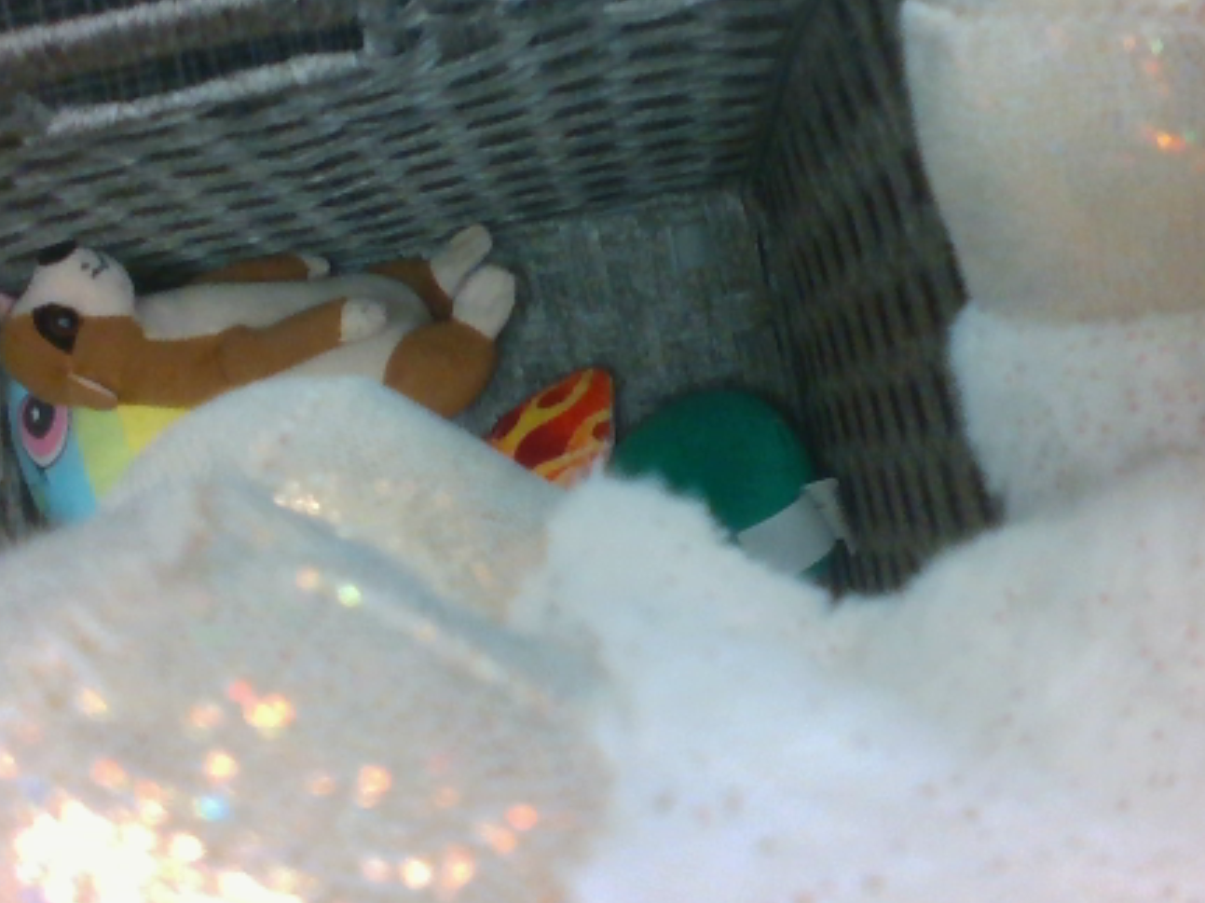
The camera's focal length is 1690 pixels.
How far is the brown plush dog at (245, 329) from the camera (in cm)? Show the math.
Real size ≈ 17.4 cm
Endpoints: (0, 340), (505, 319)
Size in pixels = √((505 − 0)² + (340 − 319)²) = 505 px
Depth = focal length × real size ÷ size in pixels = 1690 × 17.4 ÷ 505 = 58.2 cm
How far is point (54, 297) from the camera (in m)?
0.556
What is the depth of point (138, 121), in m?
0.431
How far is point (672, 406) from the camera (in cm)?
62.0
